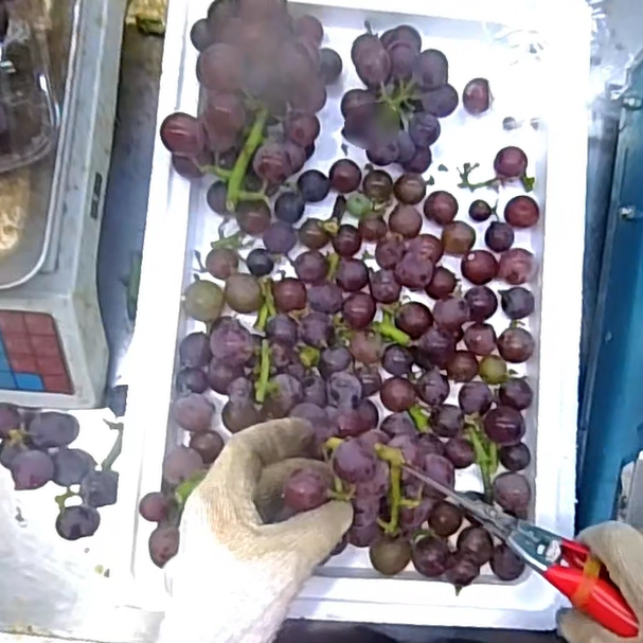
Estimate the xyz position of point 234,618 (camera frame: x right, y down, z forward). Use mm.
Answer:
(-40, 137, 305)

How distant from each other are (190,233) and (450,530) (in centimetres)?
27.5

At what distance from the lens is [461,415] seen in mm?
458

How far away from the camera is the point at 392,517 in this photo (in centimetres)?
39.2

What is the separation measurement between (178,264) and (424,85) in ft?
0.67

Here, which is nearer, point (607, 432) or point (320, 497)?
point (320, 497)

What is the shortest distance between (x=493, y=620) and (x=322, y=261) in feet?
0.88

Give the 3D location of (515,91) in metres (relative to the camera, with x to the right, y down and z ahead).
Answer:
(0.145, -0.170, 0.496)

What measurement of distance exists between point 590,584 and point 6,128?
1.316 feet

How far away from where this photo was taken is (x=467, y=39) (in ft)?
1.64

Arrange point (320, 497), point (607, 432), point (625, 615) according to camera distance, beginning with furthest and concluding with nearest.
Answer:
1. point (607, 432)
2. point (320, 497)
3. point (625, 615)

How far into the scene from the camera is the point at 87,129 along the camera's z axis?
42.7cm

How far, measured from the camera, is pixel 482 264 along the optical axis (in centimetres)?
47.1

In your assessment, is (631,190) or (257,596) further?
(631,190)

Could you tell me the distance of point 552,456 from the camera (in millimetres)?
447

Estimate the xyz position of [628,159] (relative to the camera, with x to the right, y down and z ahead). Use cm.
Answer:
(22.5, -11.8, 48.2)

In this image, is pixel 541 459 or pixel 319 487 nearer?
pixel 319 487

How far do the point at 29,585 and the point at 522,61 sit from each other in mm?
513

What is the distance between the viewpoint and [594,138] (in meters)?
0.55

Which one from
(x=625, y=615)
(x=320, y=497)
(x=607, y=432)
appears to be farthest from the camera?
(x=607, y=432)

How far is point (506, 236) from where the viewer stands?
1.570 ft

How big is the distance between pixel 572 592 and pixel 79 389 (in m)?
0.33

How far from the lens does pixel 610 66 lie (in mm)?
535
